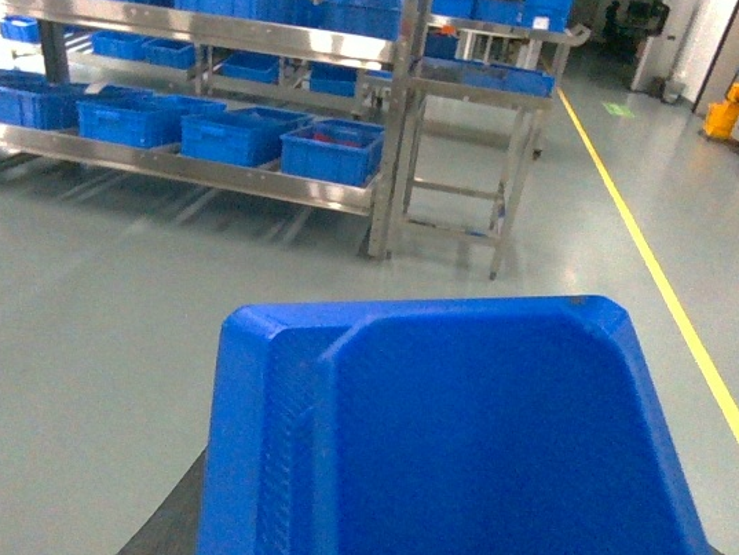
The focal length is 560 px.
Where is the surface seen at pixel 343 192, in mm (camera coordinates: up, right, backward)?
(335, -105, -2194)

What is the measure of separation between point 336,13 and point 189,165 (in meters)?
0.894

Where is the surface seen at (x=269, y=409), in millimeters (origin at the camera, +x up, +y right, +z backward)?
(-16, -12, -65)

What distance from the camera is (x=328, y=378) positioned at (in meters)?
0.059

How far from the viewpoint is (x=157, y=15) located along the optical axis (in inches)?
78.39

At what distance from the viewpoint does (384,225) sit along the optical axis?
2392 millimetres

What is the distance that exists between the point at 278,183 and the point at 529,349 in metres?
2.227

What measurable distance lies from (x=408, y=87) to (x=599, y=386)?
85.50 inches

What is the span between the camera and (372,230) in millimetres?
2398

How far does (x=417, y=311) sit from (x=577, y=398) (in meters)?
0.021

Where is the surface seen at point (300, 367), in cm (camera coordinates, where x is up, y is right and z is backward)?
(-1.1, -0.8, -6.8)

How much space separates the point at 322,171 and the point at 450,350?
219.3 cm

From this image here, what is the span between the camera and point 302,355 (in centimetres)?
6.8

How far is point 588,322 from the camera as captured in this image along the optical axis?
0.063 meters

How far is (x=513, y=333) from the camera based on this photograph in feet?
0.210

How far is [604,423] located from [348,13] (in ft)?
8.378

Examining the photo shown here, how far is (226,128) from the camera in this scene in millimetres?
2223

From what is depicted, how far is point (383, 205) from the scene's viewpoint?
7.674 feet
